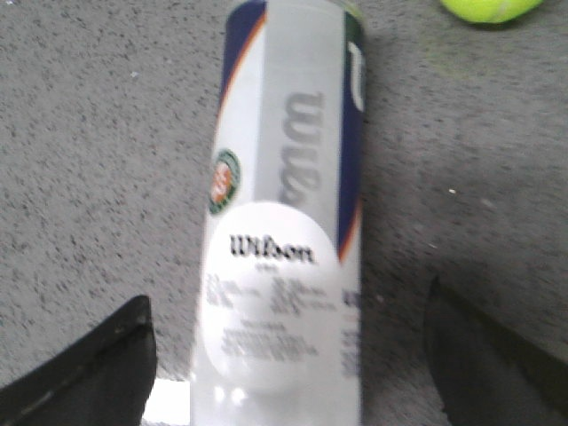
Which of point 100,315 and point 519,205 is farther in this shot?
point 100,315

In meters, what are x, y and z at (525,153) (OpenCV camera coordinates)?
(0.134, -0.027, 0.241)

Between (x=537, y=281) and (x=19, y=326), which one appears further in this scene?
(x=19, y=326)

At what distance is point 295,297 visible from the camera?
0.17 metres

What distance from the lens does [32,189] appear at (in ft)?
0.93

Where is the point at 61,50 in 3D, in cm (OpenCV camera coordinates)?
(-15.4, -10.7, 30.9)

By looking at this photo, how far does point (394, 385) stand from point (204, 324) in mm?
111

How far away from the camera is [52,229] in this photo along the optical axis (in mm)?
275

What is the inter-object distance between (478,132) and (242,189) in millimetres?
149

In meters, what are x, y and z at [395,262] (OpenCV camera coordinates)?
(0.062, 0.032, 0.238)

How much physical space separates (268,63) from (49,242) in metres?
0.18

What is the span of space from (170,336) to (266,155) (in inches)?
5.12

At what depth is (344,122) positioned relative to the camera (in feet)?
0.62

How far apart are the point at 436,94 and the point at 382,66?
3.6 centimetres

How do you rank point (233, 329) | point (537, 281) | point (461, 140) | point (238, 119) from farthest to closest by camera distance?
1. point (461, 140)
2. point (537, 281)
3. point (238, 119)
4. point (233, 329)

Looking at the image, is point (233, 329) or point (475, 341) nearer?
point (475, 341)

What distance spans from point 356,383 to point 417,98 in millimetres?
165

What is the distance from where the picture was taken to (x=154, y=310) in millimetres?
252

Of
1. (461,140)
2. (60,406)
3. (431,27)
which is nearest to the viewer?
(60,406)

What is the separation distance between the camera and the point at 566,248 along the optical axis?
0.23 meters

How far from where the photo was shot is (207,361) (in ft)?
0.55

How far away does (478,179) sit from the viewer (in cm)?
24.2

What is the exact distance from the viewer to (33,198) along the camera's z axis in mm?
282
